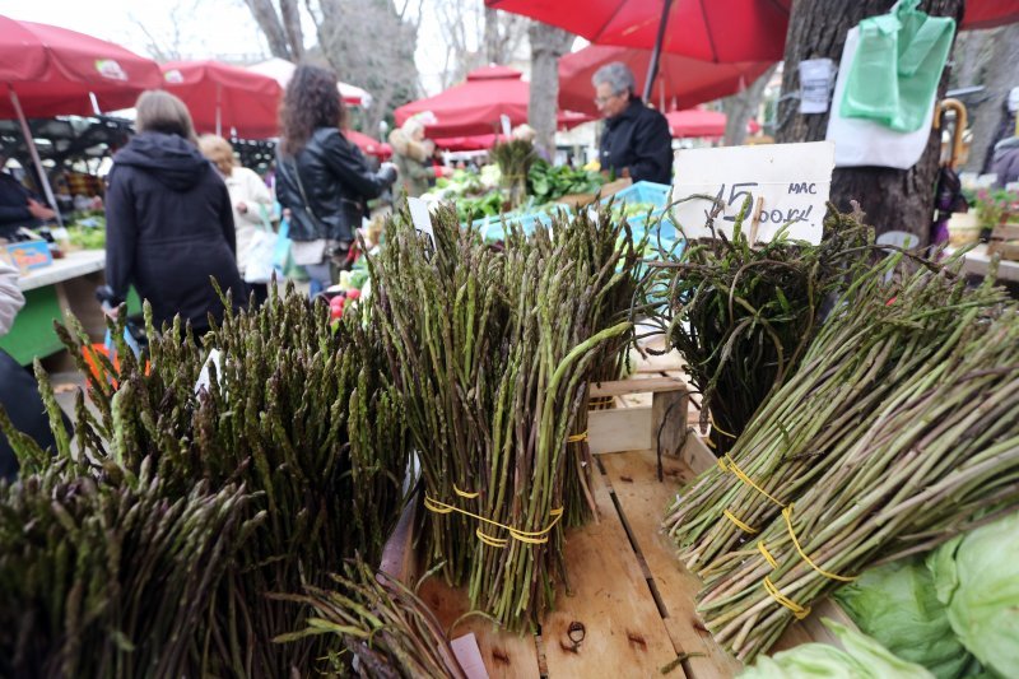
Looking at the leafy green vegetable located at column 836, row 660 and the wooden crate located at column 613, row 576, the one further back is the wooden crate.
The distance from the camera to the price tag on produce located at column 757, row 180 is 75.9 cm.
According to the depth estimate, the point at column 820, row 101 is 121.1 cm from the camera.
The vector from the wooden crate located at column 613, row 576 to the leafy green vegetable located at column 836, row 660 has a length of 25.6 cm.
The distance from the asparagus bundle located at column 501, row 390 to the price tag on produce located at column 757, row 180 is 44.6 cm.
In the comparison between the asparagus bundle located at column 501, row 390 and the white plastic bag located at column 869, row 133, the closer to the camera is the asparagus bundle.
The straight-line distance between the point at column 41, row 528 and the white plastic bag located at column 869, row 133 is 133.4 cm.
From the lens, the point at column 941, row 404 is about 49.0 cm away.
